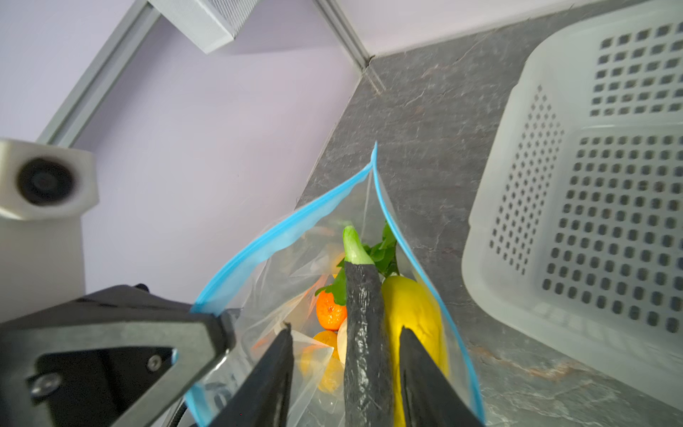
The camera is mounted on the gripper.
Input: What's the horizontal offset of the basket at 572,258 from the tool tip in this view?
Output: Centering the tool tip on the basket at 572,258 calls for a sideways translation of 229 mm right.
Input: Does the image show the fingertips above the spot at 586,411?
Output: Yes.
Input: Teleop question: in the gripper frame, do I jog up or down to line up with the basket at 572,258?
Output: In gripper coordinates, the vertical direction toward the basket at 572,258 is down.
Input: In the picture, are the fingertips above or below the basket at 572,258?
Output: In the picture, the fingertips are below the basket at 572,258.
